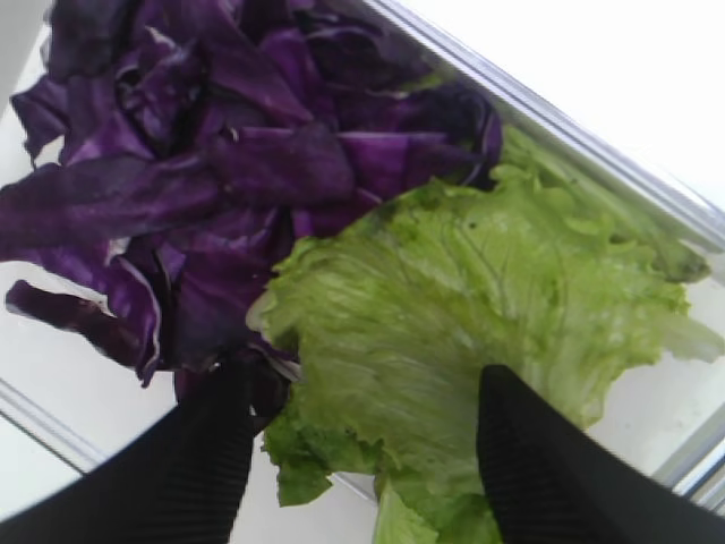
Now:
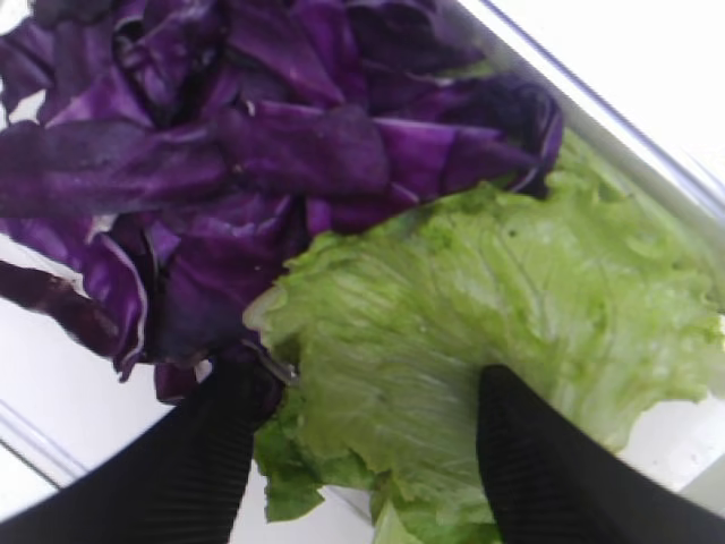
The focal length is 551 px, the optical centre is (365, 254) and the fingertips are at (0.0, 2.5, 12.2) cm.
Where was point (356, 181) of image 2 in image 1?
[326, 189]
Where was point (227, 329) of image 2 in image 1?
[233, 333]
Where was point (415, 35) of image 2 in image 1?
[364, 57]
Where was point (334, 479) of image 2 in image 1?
[340, 465]
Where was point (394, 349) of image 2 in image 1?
[376, 337]
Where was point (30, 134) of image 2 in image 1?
[51, 174]
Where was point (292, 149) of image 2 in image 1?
[271, 166]
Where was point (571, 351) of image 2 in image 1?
[531, 327]
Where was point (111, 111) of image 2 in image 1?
[117, 148]
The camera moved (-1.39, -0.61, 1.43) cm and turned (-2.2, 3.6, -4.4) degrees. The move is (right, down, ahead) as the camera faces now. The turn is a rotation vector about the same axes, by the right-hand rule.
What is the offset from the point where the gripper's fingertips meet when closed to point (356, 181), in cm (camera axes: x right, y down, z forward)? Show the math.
Match in image 1: (326, 189)
Lens distortion: small
Without the rotation = (326, 189) rotated by (2.2, -3.6, 4.4) degrees = (297, 163)
Disparity in x = 297 - 356 = -59 px
Pixels from centre = 297 - 365 = -68 px
Depth = (focal length * move right - pixels from centre * move ahead) / disparity = (551 * (-1.39) - (-68) * 1.43) / (-59) = (-765.89 - (-97.24)) / (-59) = -668.65 / (-59) = 11.3 cm
Right of the camera = (x - centre x) * depth / focal length = (356 - 365) * 11.3 / 551 = -0.2 cm
Down from the camera = (y - centre y) * depth / focal length = (181 - 254) * 11.3 / 551 = -1.5 cm
Offset = (right, down, depth) - fingertips = (-0.2, -1.5, 11.3) - (0.0, 2.5, 12.2) = (-0.2, -4.0, -0.9) cm
Would the fingertips close on that exact spot? no
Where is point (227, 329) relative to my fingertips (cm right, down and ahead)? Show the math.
Match in image 1: (233, 333)
Lens distortion: small
Without the rotation = (233, 333) rotated by (2.2, -3.6, 4.4) degrees = (192, 301)
Disparity in x = 192 - 227 = -35 px
Pixels from centre = 192 - 365 = -173 px
Depth = (focal length * move right - pixels from centre * move ahead) / disparity = (551 * (-1.39) - (-173) * 1.43) / (-35) = (-765.89 - (-247.39)) / (-35) = -518.5 / (-35) = 14.8 cm
Right of the camera = (x - centre x) * depth / focal length = (227 - 365) * 14.8 / 551 = -3.7 cm
Down from the camera = (y - centre y) * depth / focal length = (329 - 254) * 14.8 / 551 = 2.0 cm
Offset = (right, down, depth) - fingertips = (-3.7, 2.0, 14.8) - (0.0, 2.5, 12.2) = (-3.7, -0.5, 2.6) cm
Would the fingertips close on that exact spot? no
